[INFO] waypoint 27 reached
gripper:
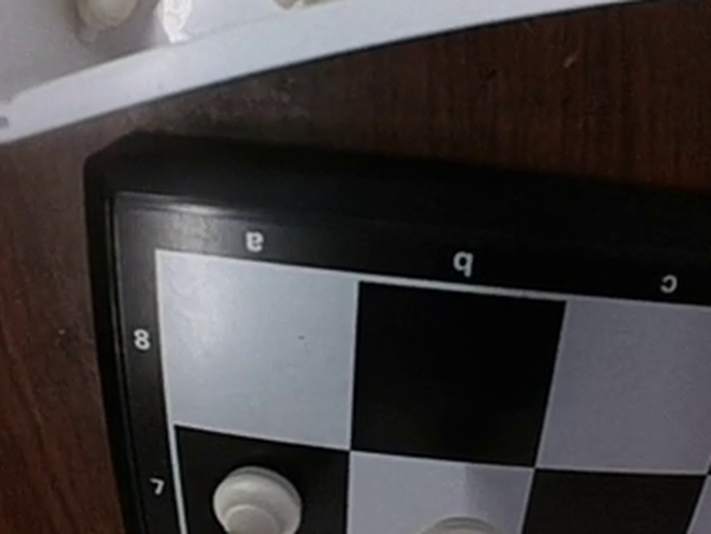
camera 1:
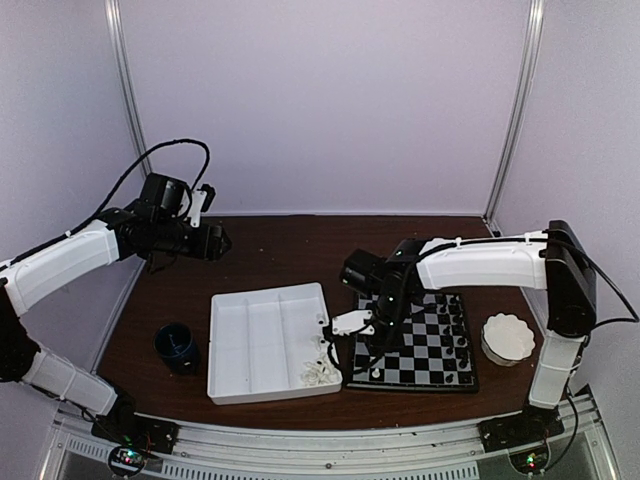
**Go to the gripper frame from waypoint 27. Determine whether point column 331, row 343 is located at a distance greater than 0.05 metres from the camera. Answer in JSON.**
{"estimate": true}

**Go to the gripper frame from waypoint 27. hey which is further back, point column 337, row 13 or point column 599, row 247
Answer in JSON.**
{"estimate": "point column 599, row 247"}

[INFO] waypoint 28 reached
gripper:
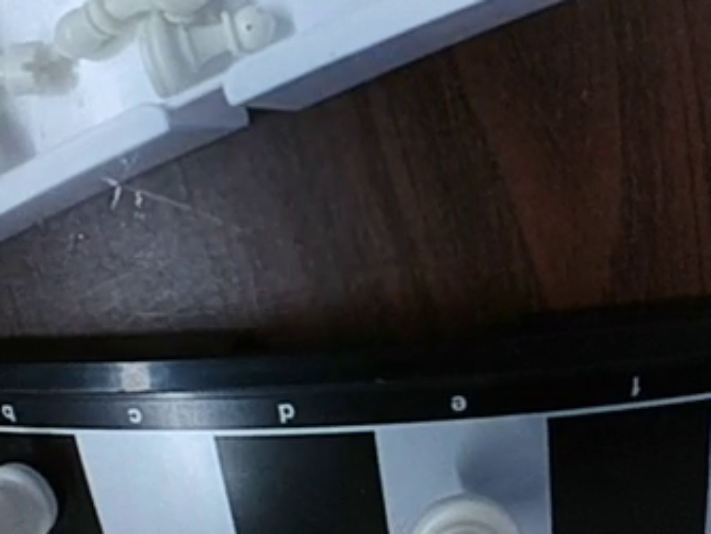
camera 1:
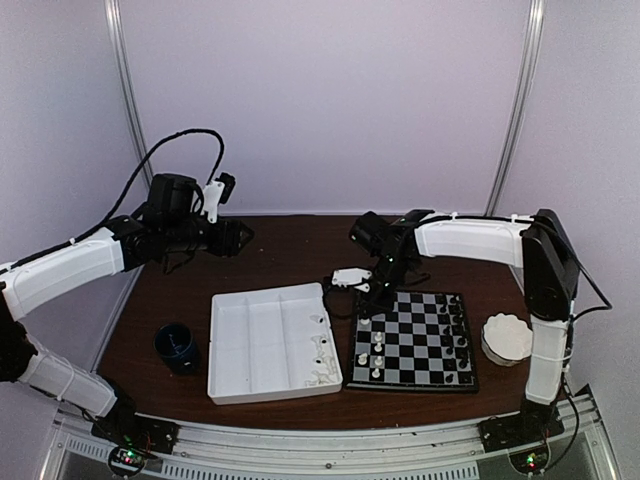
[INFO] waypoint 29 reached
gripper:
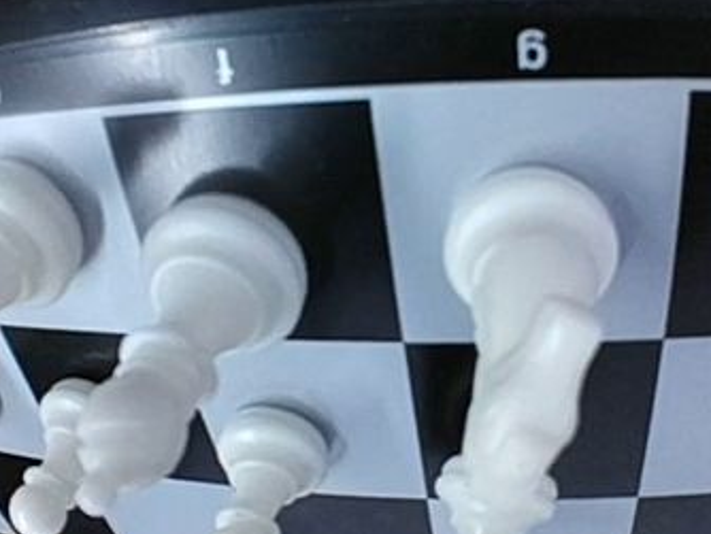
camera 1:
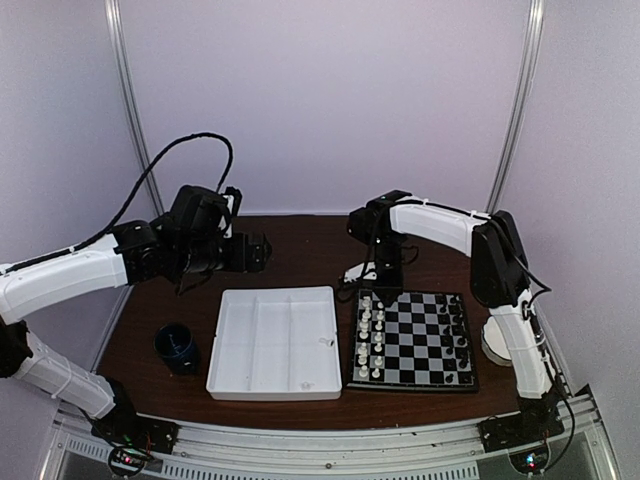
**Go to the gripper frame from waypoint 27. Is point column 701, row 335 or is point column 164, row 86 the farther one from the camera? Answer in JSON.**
{"estimate": "point column 701, row 335"}

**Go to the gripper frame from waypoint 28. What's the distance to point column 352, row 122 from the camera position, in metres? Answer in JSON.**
{"estimate_m": 0.136}

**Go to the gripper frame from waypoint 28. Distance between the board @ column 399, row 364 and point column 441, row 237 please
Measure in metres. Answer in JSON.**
{"estimate_m": 0.027}

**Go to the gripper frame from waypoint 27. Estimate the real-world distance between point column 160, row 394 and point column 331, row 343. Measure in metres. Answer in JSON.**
{"estimate_m": 0.033}

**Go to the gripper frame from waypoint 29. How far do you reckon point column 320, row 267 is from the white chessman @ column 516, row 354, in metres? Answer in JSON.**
{"estimate_m": 0.034}

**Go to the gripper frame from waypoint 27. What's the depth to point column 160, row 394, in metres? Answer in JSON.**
{"estimate_m": 0.121}

